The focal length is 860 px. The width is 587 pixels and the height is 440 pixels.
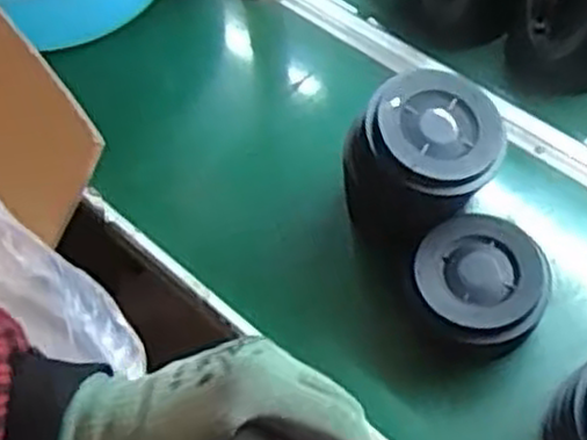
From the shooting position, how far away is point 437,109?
0.776 m

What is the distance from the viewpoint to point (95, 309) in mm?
746

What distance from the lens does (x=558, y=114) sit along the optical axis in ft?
3.253

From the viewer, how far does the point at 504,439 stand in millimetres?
799

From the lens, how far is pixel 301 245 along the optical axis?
0.979 metres

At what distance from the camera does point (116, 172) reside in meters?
0.997

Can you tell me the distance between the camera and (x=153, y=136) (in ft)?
3.401

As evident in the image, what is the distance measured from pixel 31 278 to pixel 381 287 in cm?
36.6

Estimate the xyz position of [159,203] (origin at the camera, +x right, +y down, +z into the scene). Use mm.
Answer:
(-153, -19, 990)

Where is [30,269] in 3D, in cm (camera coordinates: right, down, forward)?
(-21.7, 4.1, 72.1)

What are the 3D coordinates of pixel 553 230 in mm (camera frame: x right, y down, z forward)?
(270, 10, 876)

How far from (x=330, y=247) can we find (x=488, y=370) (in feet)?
0.774

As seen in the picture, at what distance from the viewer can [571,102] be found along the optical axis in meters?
0.985

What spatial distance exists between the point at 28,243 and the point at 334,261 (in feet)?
1.198

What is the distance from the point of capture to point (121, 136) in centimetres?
101.6

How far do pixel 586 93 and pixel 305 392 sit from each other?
714mm
